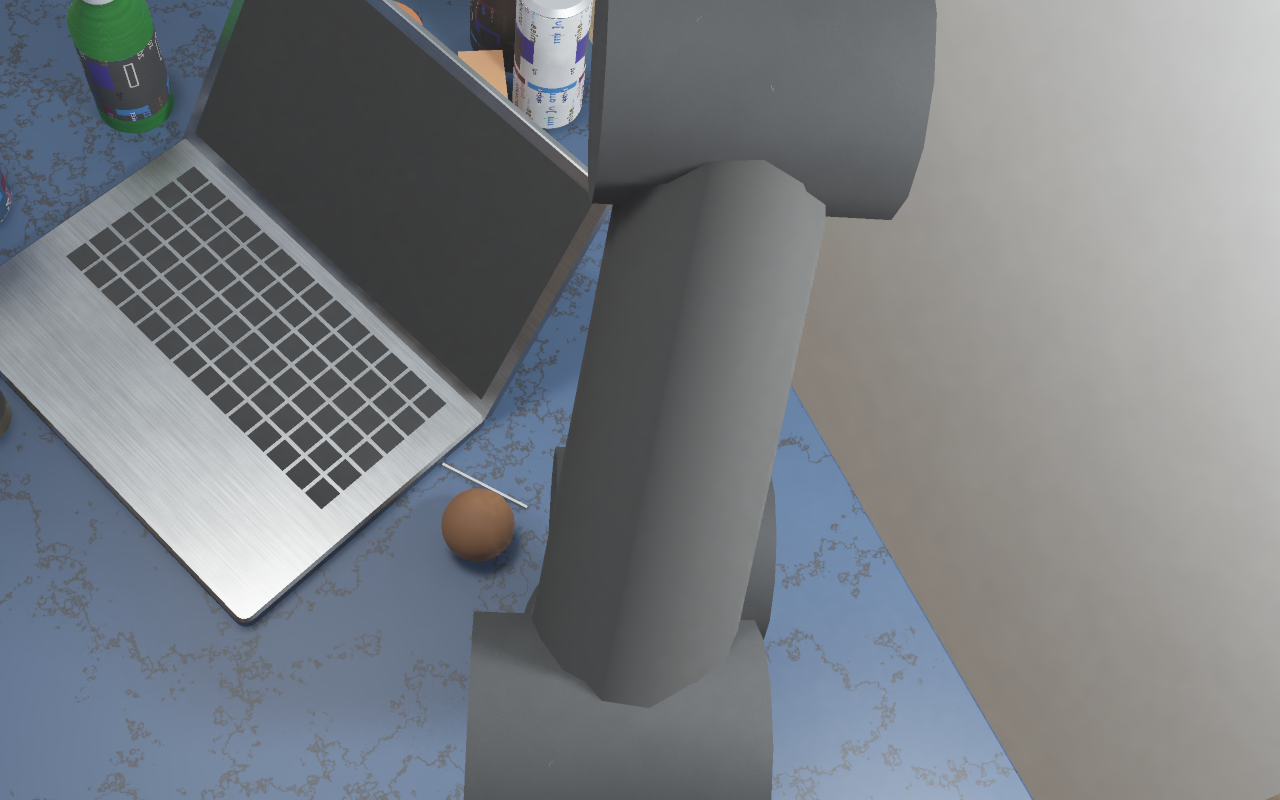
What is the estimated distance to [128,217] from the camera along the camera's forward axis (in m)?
1.06

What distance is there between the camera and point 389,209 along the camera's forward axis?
1.01 meters

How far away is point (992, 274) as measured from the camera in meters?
1.31

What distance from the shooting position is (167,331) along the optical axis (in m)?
1.03

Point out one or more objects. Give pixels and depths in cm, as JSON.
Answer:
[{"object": "laptop", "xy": [298, 292], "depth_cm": 104.8}]

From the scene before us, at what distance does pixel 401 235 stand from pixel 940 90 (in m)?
0.52

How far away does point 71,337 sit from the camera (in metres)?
1.02

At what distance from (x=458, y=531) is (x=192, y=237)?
0.986 ft

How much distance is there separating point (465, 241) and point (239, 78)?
0.21m

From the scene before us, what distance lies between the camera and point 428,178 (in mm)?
988

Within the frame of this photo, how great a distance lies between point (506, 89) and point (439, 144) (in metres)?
0.15

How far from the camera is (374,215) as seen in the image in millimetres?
1021

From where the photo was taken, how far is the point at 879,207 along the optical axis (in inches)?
21.24

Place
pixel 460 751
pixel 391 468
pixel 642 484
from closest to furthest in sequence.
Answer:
pixel 642 484
pixel 460 751
pixel 391 468

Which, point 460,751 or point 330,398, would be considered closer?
point 460,751

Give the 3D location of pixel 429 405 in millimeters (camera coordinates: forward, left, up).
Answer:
(1020, 143, -4)

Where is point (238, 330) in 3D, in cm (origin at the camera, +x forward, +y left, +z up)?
(103.0, 27.5, 4.8)

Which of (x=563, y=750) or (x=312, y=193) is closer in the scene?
(x=563, y=750)
